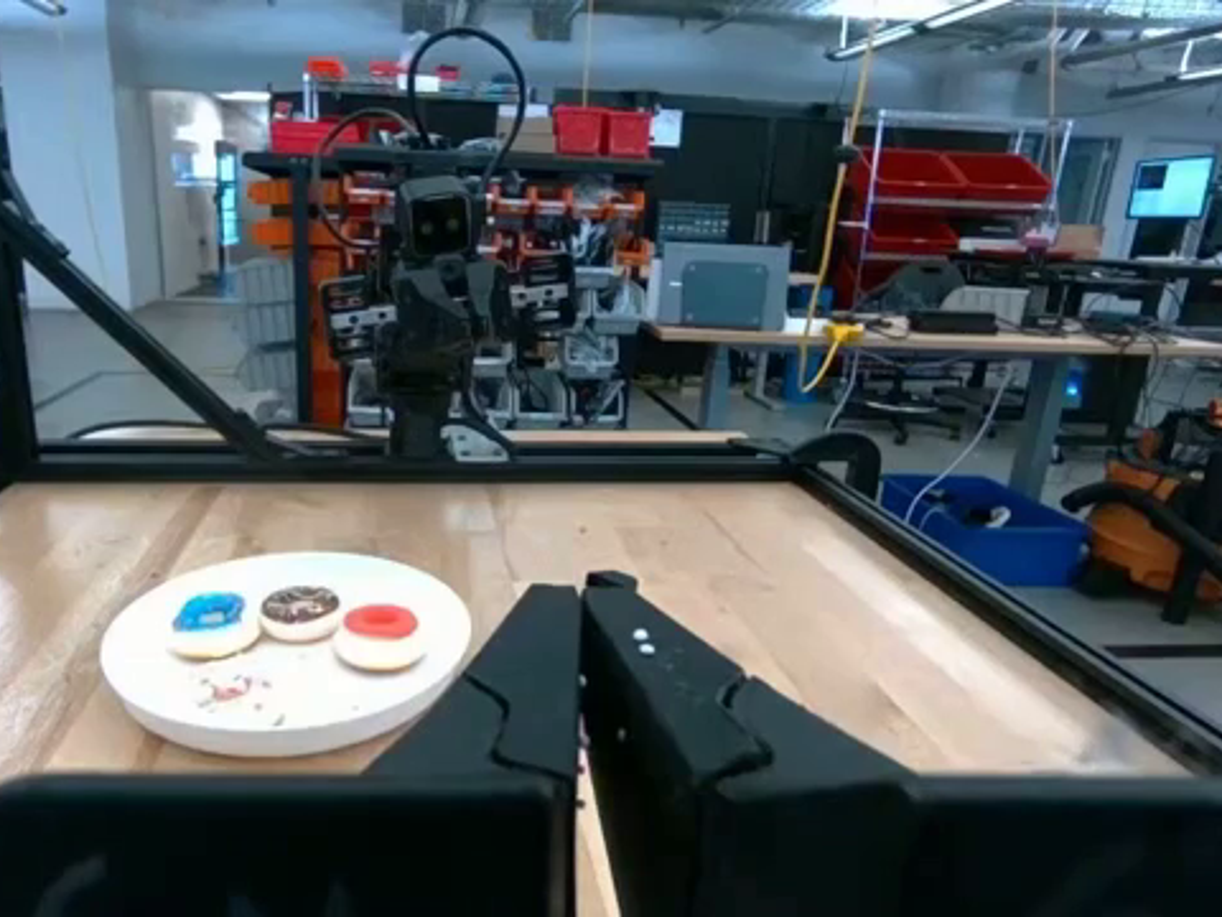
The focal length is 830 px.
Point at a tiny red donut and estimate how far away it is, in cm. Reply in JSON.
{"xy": [385, 622], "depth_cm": 46.2}
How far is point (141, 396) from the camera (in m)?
3.294
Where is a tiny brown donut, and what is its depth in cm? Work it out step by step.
Position in the image: (296, 612)
Endpoints: (260, 613), (334, 613)
Size in pixels = 334 − 260 = 74 px
True size ≈ 4.3 cm
Distance from the camera = focal length × true size / size in pixels = 830 × 4.3 / 74 = 48.2 cm
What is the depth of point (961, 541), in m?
2.264
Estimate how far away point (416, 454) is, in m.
0.759
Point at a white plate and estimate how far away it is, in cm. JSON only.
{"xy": [319, 704], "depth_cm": 40.6}
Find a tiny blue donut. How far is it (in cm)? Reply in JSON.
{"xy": [212, 610], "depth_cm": 46.7}
